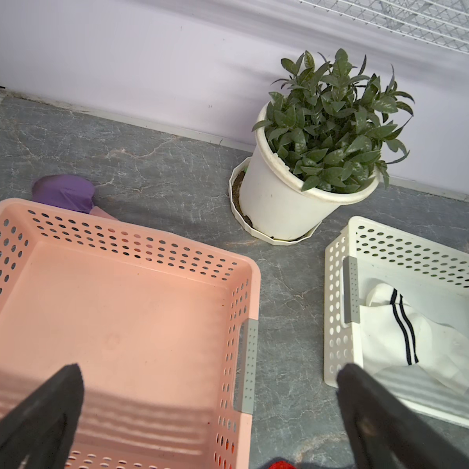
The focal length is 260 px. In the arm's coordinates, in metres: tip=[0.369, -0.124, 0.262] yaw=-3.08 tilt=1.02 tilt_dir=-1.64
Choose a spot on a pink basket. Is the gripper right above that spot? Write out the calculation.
Pink basket: at (113, 297)
Where the gripper would land: (159, 391)
Gap right in the picture ≈ -0.066 m
Gap up in the picture ≈ 0.099 m
Picture right, in the arm's axes = (cos(yaw), sin(yaw)) = (cos(-3.08), sin(-3.08)) = (-0.998, -0.062)
Picture up, in the arm's axes = (-sin(yaw), cos(yaw)) = (0.062, -0.998)
Move = gap right × picture right + gap up × picture up = -0.066 × (-0.998, -0.062) + 0.099 × (0.062, -0.998) = (0.072, -0.095) m
Goal = tip + move = (0.369, -0.124) + (0.072, -0.095) = (0.441, -0.219) m
Distance to move = √(0.072² + (-0.095)²) = 0.119 m
Lined up (within 0.02 m)? 0.119 ≥ 0.02, so no
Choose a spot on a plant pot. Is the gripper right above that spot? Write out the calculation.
Plant pot: at (283, 212)
Where the gripper would land: (159, 391)
Gap right in the picture ≈ 0.143 m
Gap up in the picture ≈ 0.198 m
Picture right, in the arm's axes = (cos(yaw), sin(yaw)) = (cos(-3.08), sin(-3.08)) = (-0.998, -0.062)
Picture up, in the arm's axes = (-sin(yaw), cos(yaw)) = (0.062, -0.998)
Move = gap right × picture right + gap up × picture up = 0.143 × (-0.998, -0.062) + 0.198 × (0.062, -0.998) = (-0.130, -0.206) m
Goal = tip + move = (0.369, -0.124) + (-0.130, -0.206) = (0.239, -0.330) m
Distance to move = √((-0.130)² + (-0.206)²) = 0.244 m
Lined up (within 0.02 m)? 0.244 ≥ 0.02, so no
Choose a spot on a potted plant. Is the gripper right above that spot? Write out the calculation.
Potted plant: at (322, 129)
Where the gripper would land: (159, 391)
Gap right in the picture ≈ 0.158 m
Gap up in the picture ≈ 0.250 m
Picture right, in the arm's axes = (cos(yaw), sin(yaw)) = (cos(-3.08), sin(-3.08)) = (-0.998, -0.062)
Picture up, in the arm's axes = (-sin(yaw), cos(yaw)) = (0.062, -0.998)
Move = gap right × picture right + gap up × picture up = 0.158 × (-0.998, -0.062) + 0.250 × (0.062, -0.998) = (-0.142, -0.259) m
Goal = tip + move = (0.369, -0.124) + (-0.142, -0.259) = (0.227, -0.383) m
Distance to move = √((-0.142)² + (-0.259)²) = 0.295 m
Lined up (within 0.02 m)? 0.295 ≥ 0.02, so no
